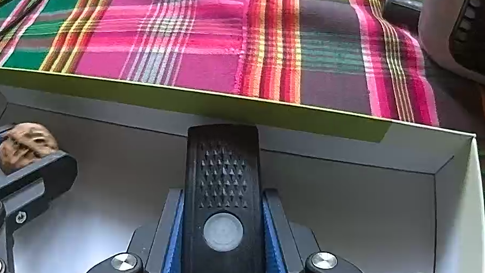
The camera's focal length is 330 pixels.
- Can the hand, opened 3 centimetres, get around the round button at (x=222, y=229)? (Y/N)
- Y
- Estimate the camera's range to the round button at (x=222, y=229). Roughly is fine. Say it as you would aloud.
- Ten centimetres
